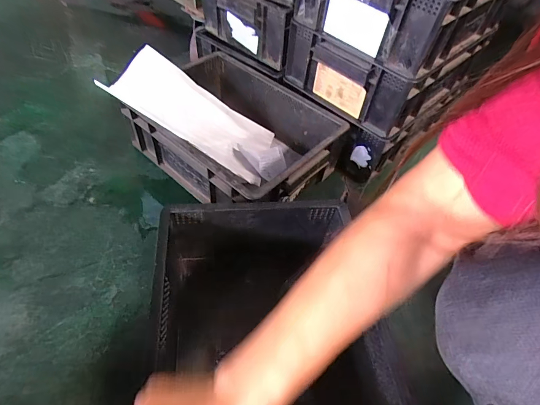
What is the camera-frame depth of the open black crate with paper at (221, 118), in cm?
62.2
